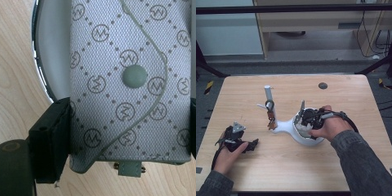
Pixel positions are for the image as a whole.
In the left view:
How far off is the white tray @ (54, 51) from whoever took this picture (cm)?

approximately 11.5 centimeters

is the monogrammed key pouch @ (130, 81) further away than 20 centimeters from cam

no

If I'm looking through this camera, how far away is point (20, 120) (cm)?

approximately 18.2 centimeters

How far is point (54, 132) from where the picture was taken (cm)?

approximately 6.7 centimeters

